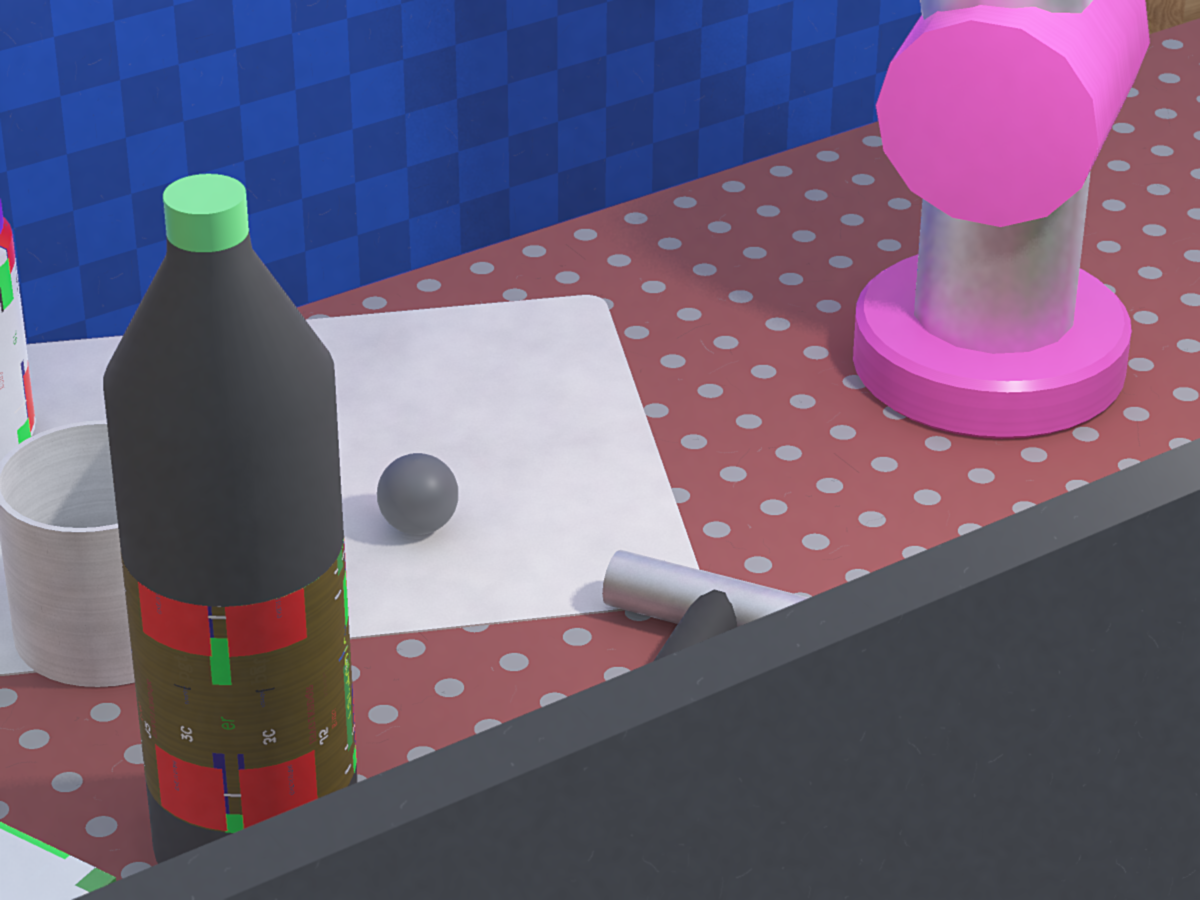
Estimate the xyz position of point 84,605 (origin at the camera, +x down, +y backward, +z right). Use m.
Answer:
(0.069, -1.296, -0.229)

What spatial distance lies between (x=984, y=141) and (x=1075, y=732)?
58.8 centimetres

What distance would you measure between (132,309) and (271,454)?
843 mm

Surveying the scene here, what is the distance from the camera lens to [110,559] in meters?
1.284

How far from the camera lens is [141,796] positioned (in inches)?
49.66

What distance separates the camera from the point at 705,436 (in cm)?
149.5

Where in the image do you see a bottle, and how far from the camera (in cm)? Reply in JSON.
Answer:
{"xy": [229, 533], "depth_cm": 109.9}

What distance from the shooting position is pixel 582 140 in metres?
2.051

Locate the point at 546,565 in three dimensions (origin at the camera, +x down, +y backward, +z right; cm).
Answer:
(5.5, -140.0, -2.6)

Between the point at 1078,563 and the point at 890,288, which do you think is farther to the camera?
the point at 890,288

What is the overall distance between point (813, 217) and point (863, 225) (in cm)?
3.0

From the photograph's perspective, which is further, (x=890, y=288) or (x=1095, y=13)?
(x=890, y=288)

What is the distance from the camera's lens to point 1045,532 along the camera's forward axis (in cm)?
83.2

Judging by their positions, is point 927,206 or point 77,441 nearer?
point 77,441

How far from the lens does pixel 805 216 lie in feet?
5.525

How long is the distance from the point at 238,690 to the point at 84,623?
18.4 centimetres

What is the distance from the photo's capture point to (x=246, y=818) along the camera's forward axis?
117.8 cm

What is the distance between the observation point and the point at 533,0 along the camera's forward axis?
6.454 ft
